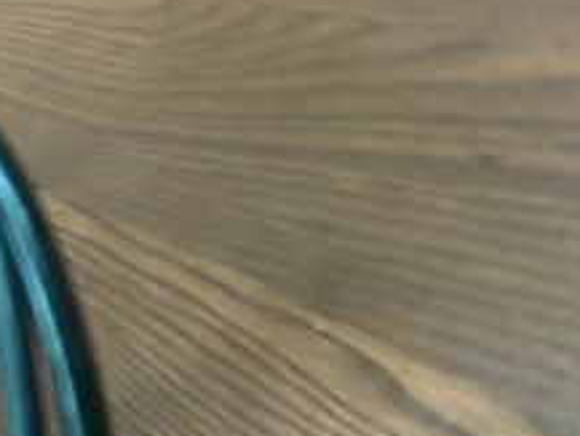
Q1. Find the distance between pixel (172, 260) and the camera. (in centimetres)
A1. Pixel (172, 260) sits about 33.2 cm away.

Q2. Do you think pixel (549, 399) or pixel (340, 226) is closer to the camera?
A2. Closer: pixel (549, 399)

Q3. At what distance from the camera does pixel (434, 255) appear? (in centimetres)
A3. Close to 28.3 cm.

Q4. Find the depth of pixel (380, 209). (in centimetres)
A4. 30.4 cm, roughly.

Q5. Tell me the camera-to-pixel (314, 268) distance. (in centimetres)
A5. Roughly 30.1 cm.

